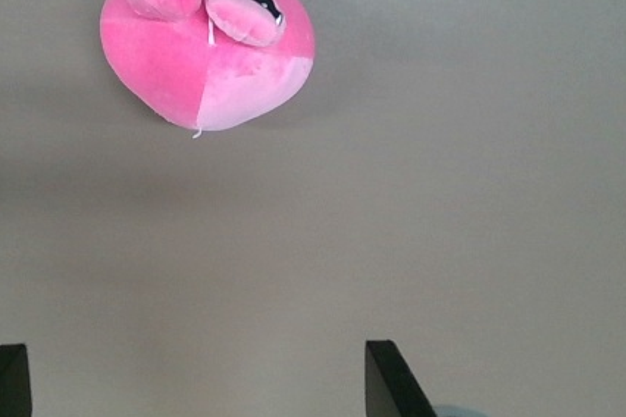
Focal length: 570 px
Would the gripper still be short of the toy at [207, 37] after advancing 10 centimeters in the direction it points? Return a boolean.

true

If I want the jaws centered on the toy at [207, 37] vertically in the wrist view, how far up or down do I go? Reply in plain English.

Estimate: 10.7 centimeters up.

